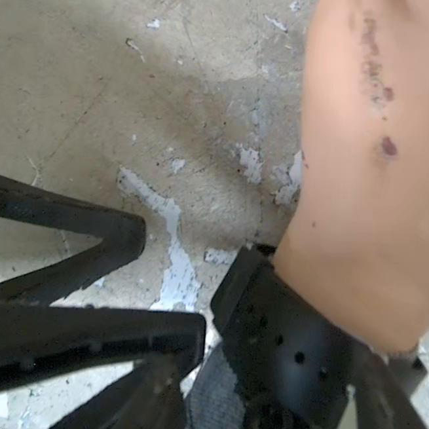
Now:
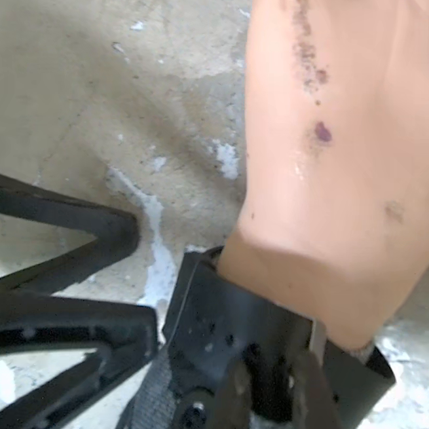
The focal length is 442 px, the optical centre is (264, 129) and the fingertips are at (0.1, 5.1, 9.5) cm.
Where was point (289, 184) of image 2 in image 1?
[355, 195]
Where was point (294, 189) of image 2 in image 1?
[359, 200]
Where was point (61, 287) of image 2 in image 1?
[65, 294]
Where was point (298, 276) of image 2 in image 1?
[362, 285]
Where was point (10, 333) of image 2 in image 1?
[79, 350]
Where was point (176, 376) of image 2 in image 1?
[241, 380]
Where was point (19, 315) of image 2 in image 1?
[89, 330]
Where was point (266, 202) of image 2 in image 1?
[328, 212]
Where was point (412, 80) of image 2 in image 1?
out of view
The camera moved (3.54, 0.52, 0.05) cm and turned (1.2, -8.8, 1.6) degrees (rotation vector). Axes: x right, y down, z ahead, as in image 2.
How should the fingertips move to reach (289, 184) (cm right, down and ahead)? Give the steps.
Same point in image 1: (355, 195)
Lens distortion: small
With the camera's turn undone = (355, 195) rotated by (-1.2, 8.8, -1.6) degrees = (431, 204)
Shift in x = 431 - 289 = 142 px
Pixels from centre = 431 - 264 = 167 px
Depth = (focal length × move right - pixels from centre × move ahead) / shift = (442 × 3.54 - 167 × 0.05) / 142 = (1564.68 - 8.35) / 142 = 1556.33 / 142 = 11.0 cm
Right of the camera = (x - centre x) × depth / focal length = (289 - 264) × 11.0 / 442 = 0.6 cm
Down from the camera = (y - centre y) × depth / focal length = (184 - 129) × 11.0 / 442 = 1.4 cm
Offset = (right, down, depth) - fingertips = (0.6, 1.4, 11.0) - (0.1, 5.1, 9.5) = (0.5, -3.7, 1.5) cm
Is that point where the fingertips would close? no
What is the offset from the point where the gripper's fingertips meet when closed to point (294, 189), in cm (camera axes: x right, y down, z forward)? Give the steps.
Same point in image 1: (359, 200)
Lens distortion: small
With the camera's turn undone = (359, 200) rotated by (-1.2, 8.8, -1.6) degrees = (436, 209)
Shift in x = 436 - 294 = 142 px
Pixels from centre = 436 - 264 = 172 px
Depth = (focal length × move right - pixels from centre × move ahead) / shift = (442 × 3.54 - 172 × 0.05) / 142 = (1564.68 - 8.6) / 142 = 1556.08 / 142 = 11.0 cm
Right of the camera = (x - centre x) × depth / focal length = (294 - 264) × 11.0 / 442 = 0.7 cm
Down from the camera = (y - centre y) × depth / focal length = (189 - 129) × 11.0 / 442 = 1.5 cm
Offset = (right, down, depth) - fingertips = (0.7, 1.5, 11.0) - (0.1, 5.1, 9.5) = (0.6, -3.6, 1.5) cm
Is that point where the fingertips would close? no
